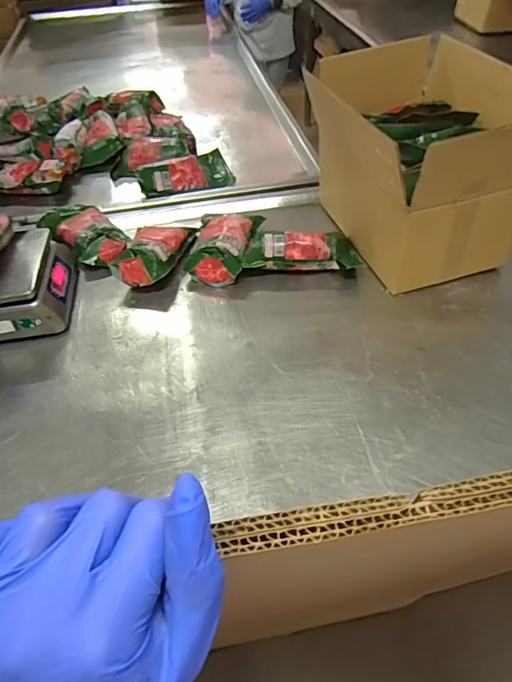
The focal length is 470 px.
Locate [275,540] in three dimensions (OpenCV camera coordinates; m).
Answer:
(0.007, 0.074, 0.175)

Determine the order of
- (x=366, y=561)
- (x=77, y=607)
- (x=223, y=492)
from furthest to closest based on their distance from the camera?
(x=223, y=492) > (x=366, y=561) > (x=77, y=607)

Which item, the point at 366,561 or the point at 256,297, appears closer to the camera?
the point at 366,561

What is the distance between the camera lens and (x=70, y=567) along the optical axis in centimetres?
15.0

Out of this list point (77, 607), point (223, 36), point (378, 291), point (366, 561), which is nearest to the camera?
point (77, 607)

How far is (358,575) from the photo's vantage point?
586mm

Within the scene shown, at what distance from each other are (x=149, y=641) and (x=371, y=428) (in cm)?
64.4

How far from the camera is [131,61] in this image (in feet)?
6.536

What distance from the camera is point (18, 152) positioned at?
4.584 ft

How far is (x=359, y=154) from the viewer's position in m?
0.890

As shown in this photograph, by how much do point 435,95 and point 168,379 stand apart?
86.4 cm

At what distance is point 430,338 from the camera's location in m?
0.889

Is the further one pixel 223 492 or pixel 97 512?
pixel 223 492

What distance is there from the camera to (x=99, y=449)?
0.749 m

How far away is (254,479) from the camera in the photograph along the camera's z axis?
0.698 meters

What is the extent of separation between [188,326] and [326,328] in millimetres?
280

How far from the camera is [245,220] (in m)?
1.061

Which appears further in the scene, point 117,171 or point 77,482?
point 117,171

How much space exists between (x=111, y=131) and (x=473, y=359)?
1.232 meters

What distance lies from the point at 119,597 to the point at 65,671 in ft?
0.077

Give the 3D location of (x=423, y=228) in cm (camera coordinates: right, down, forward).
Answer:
(31.1, -21.0, 87.5)

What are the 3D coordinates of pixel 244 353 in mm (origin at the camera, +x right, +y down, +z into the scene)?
(-21, 22, 861)

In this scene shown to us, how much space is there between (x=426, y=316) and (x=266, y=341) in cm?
32.9
